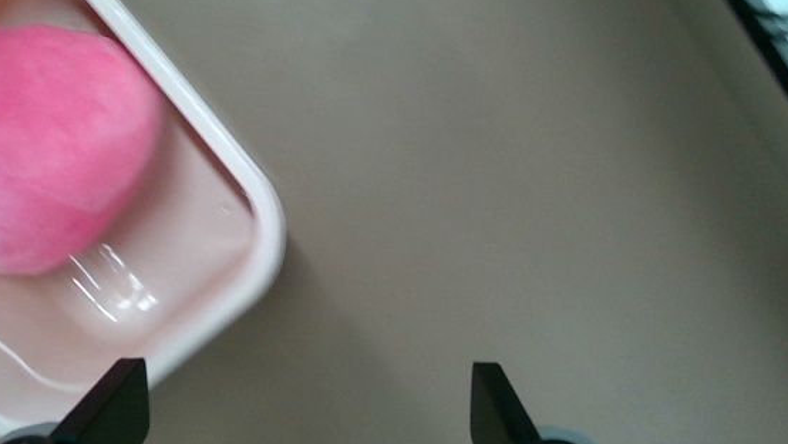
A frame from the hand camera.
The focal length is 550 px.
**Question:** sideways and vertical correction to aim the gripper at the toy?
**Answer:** left by 200 mm / up by 70 mm

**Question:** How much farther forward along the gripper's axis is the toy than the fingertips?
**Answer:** 209 mm

